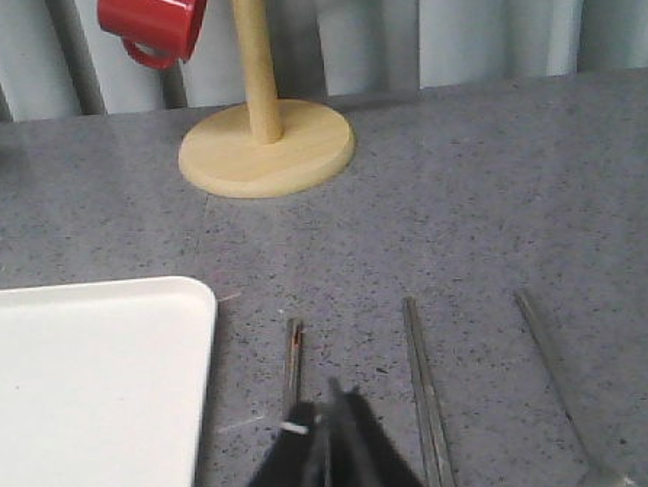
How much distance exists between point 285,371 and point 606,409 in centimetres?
17.0

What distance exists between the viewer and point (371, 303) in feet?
1.464

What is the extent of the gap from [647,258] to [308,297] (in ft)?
0.709

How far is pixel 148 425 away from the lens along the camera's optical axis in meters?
0.380

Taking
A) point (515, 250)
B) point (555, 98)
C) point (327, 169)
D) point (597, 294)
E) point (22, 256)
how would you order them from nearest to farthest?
point (597, 294) → point (515, 250) → point (22, 256) → point (327, 169) → point (555, 98)

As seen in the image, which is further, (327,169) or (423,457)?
(327,169)

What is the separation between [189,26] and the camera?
51.7 centimetres

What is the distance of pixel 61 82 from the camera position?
0.693 meters

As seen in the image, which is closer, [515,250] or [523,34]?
[515,250]

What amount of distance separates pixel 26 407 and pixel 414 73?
46.6cm

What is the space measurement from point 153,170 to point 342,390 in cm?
29.7

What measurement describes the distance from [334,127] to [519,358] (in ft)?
0.925

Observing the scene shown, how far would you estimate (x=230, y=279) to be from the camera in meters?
0.475

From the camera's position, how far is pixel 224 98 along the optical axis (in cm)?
70.0

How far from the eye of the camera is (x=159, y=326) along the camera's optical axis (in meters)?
0.441

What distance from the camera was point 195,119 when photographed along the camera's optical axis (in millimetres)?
668

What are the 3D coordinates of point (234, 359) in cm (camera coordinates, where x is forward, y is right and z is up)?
(41.6, -5.2, -6.8)

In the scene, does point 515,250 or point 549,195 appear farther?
point 549,195

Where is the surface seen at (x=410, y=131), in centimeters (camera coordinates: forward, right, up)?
(61.7, 7.4, 9.6)

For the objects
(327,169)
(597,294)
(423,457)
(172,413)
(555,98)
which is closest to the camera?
(423,457)

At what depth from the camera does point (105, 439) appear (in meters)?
0.375

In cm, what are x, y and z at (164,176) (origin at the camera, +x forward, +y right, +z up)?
(58.8, -13.1, 5.5)

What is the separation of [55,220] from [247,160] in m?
0.155
